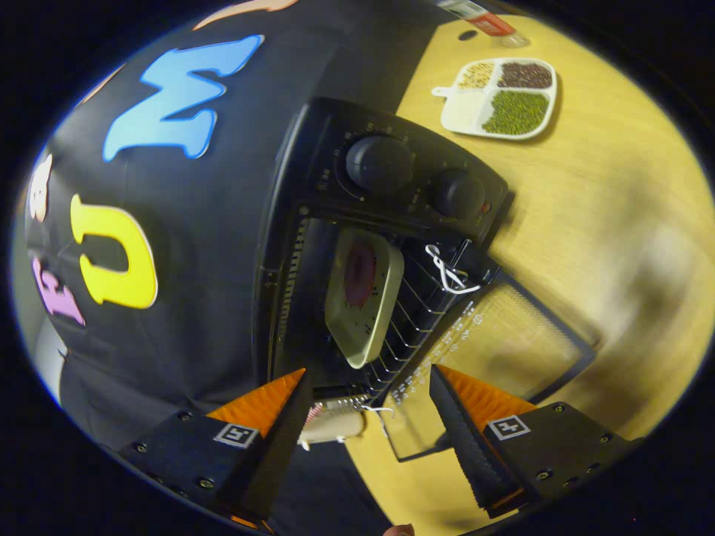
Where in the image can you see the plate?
(362, 296)

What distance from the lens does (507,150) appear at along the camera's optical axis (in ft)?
0.578

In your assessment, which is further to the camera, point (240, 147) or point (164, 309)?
point (164, 309)

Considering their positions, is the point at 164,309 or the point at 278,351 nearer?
the point at 278,351

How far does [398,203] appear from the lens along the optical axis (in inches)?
5.65

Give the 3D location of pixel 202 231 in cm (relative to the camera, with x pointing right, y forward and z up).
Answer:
(-31.4, 40.4, 8.4)

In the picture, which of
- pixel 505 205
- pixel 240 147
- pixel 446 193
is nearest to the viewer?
pixel 446 193

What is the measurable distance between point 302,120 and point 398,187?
2.63 inches

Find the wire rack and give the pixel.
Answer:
[410,316]

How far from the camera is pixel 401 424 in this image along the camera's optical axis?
27.6 cm

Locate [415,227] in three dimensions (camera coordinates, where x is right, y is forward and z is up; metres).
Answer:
(0.041, 0.162, 0.032)

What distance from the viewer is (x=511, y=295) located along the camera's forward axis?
0.176m

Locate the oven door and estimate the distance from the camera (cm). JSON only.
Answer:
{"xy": [504, 350], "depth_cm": 17.1}

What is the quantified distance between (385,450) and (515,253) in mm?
409

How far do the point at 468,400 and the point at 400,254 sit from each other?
0.151 metres

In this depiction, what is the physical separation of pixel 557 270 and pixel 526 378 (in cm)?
10.4

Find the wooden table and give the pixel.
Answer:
(631, 223)

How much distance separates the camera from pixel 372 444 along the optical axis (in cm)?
34.1

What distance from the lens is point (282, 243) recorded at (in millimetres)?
135

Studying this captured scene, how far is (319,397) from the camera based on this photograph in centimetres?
25.6

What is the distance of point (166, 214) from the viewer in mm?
351

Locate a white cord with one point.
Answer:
[447,271]
